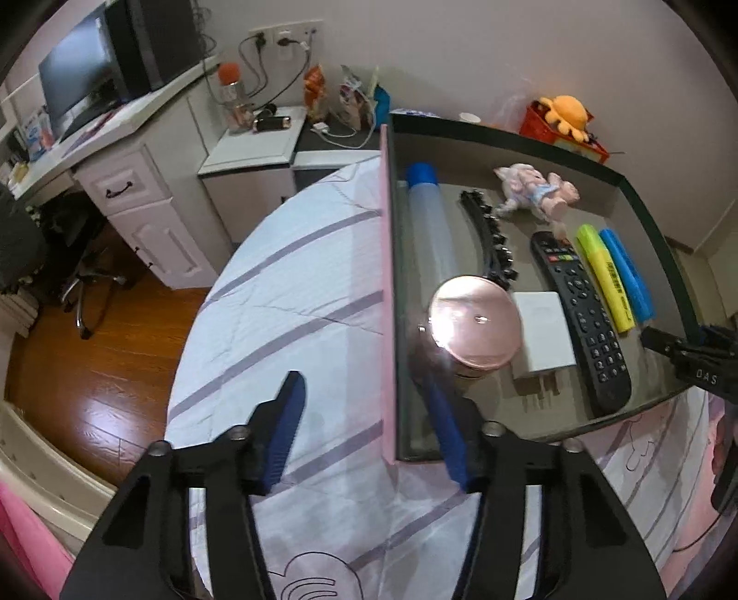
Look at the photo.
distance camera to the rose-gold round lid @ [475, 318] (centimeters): 11.1
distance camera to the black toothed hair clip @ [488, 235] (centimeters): 18.5
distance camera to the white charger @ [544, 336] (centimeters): 13.9
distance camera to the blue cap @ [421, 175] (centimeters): 19.5
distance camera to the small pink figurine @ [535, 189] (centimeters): 17.5
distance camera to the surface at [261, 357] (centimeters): 15.5
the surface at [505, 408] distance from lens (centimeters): 14.2
